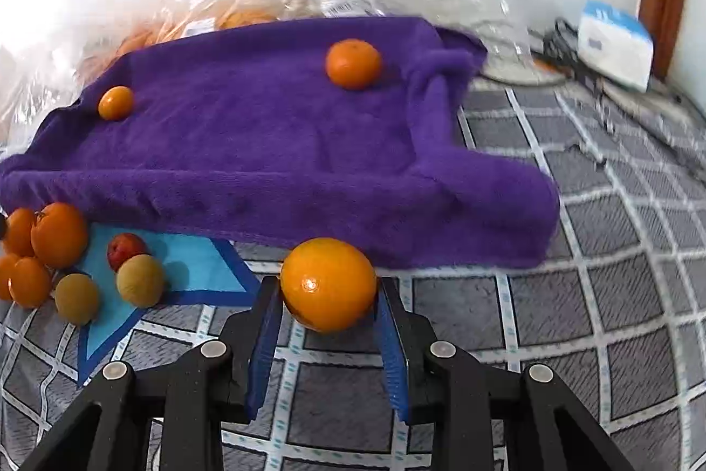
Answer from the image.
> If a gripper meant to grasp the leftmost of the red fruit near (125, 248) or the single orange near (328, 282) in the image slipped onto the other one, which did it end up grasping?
The single orange
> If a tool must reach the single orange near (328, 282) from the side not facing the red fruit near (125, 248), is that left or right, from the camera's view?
Right
